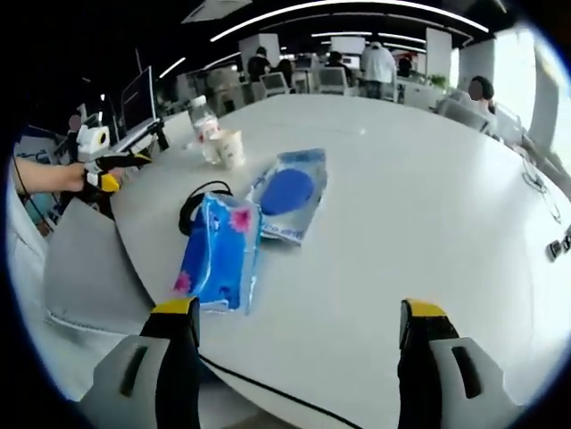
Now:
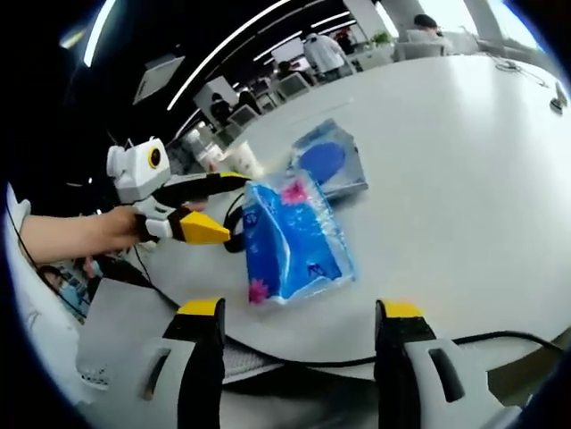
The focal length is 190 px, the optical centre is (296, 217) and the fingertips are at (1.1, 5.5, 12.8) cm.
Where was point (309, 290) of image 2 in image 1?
[211, 305]
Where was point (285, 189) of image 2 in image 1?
[237, 210]
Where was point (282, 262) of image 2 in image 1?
[203, 273]
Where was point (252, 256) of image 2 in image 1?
[189, 251]
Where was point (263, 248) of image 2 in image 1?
[197, 250]
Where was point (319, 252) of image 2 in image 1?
[232, 281]
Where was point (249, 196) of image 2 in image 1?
[204, 203]
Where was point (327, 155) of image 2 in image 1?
[297, 186]
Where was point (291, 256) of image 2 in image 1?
[211, 272]
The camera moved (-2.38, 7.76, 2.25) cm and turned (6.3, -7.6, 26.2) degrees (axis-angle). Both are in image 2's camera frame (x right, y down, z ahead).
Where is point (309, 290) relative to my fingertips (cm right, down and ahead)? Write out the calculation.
In image 1: (211, 305)
Lens distortion: too large to triangulate
Estimated depth ≈ 14.1 cm
Right of the camera ≈ 1.0 cm
Down from the camera ≈ 5.7 cm
From the fingertips = (right, down, depth) - fingertips = (1.0, 5.7, 14.1) - (1.1, 5.5, 12.8) = (-0.1, 0.2, 1.3) cm
Would closing now pinch that exact spot? maybe
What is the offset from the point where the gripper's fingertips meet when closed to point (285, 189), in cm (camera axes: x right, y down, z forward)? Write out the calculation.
In image 1: (237, 210)
Lens distortion: small
Without the rotation = (237, 210) rotated by (-6.3, 7.6, -26.2) degrees = (270, 251)
Disparity in y = 251 - 189 = 62 px
Pixels from centre = 251 - 217 = 34 px
Depth = (focal length * move down - pixels from centre * move ahead) / disparity = (190 * 7.76 - 34 * 2.25) / 62 = (1474.4 - 76.5) / 62 = 1397.9 / 62 = 22.5 cm
Right of the camera = (x - centre x) * depth / focal length = (285 - 296) * 22.5 / 190 = -1.3 cm
Down from the camera = (y - centre y) * depth / focal length = (189 - 217) * 22.5 / 190 = -3.3 cm
From the fingertips = (right, down, depth) - fingertips = (-1.3, -3.3, 22.5) - (1.1, 5.5, 12.8) = (-2.4, -8.8, 9.7) cm
Would closing now pinch that exact spot? no
